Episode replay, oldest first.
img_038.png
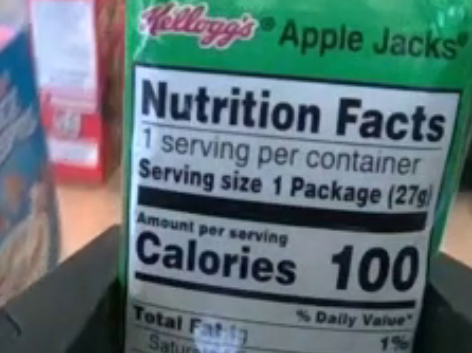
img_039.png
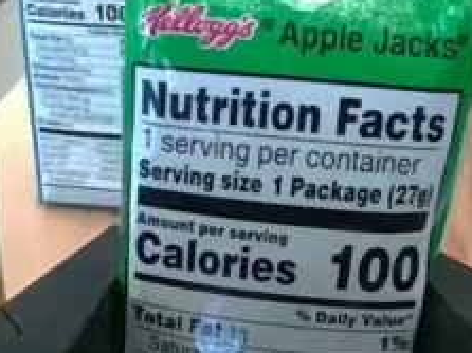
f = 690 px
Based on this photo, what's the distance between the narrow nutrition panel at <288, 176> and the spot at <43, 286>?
about 3.1 centimetres
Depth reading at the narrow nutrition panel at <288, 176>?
about 7.8 centimetres
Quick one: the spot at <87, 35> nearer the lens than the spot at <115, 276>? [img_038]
no
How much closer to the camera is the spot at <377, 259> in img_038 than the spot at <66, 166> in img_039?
16.1 centimetres
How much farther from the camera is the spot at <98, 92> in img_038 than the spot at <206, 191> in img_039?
30.4 centimetres
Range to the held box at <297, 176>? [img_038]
about 7.8 centimetres
